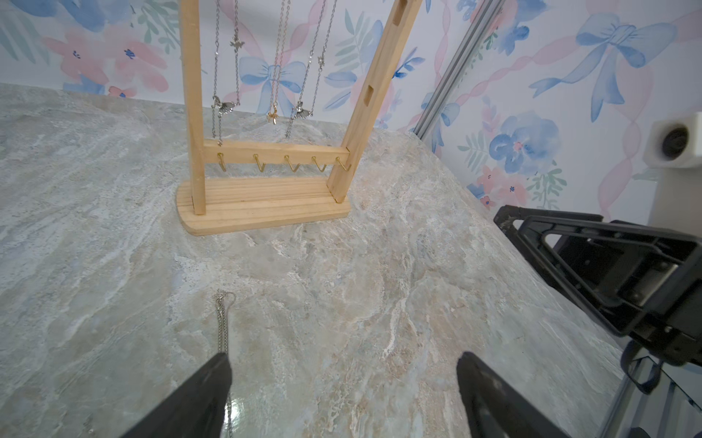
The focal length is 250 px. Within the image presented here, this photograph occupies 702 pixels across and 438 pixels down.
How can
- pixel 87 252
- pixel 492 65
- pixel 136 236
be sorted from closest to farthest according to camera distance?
pixel 87 252
pixel 136 236
pixel 492 65

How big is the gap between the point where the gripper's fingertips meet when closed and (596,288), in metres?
0.199

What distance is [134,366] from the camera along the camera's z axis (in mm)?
206

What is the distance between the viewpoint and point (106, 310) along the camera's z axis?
22.3cm

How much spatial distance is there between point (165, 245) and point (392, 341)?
28.8cm

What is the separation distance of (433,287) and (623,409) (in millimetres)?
322

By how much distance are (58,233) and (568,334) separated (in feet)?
2.390

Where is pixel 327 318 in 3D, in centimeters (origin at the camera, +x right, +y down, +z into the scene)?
(-2.2, 10.7, 29.2)

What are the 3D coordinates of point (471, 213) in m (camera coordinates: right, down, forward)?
(0.298, -0.020, 0.585)

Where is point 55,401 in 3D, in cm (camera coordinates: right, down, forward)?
(-21.3, 12.3, 17.9)

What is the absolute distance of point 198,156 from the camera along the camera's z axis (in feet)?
0.852

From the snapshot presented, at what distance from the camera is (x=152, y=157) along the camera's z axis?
0.357 m

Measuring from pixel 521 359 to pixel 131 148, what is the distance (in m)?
0.634

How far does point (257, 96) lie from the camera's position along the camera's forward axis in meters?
0.540

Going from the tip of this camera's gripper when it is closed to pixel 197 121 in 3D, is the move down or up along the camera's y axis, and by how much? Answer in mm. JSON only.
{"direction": "up", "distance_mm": 143}

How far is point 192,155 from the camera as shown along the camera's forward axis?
0.257m

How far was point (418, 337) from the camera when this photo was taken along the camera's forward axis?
319mm

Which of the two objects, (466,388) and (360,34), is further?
(360,34)

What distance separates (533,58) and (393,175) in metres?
0.407

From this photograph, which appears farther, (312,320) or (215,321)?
(312,320)

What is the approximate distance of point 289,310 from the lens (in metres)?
0.282

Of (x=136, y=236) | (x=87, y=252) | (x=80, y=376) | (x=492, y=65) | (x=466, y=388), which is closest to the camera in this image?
(x=466, y=388)

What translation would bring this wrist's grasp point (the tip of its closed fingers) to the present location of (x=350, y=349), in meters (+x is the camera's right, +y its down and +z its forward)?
(0.005, 0.084, 0.183)

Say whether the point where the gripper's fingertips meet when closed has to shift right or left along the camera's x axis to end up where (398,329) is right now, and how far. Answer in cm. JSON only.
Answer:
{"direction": "right", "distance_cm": 6.8}

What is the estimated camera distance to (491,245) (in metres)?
0.526

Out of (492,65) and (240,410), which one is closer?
(240,410)

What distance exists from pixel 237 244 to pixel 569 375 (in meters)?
0.516
